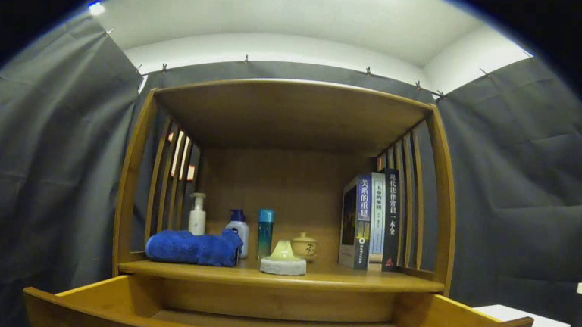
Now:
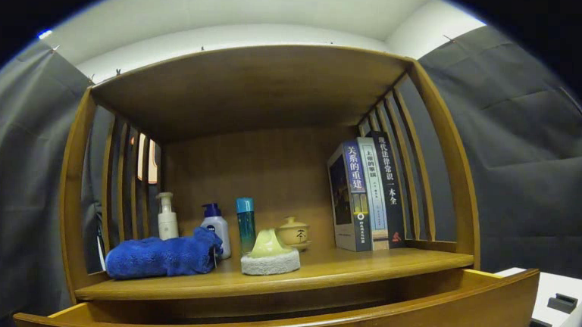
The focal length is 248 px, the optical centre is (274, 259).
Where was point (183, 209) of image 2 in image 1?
[211, 209]
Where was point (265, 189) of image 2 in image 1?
[286, 204]
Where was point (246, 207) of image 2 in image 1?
[268, 218]
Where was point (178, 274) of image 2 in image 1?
[207, 264]
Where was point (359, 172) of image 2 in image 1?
[367, 203]
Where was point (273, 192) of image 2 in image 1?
[292, 208]
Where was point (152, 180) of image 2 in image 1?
[189, 179]
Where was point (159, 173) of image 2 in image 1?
[196, 174]
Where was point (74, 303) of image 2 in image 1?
[114, 275]
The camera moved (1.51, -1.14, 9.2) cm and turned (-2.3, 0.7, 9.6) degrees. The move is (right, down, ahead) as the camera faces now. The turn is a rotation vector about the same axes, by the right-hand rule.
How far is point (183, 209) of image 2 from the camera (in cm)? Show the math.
In image 1: (211, 209)
Lens distortion: too large to triangulate
Depth ≈ 62.9 cm
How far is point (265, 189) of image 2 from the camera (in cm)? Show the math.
In image 1: (286, 204)
Lens distortion: too large to triangulate
Depth ≈ 61.8 cm
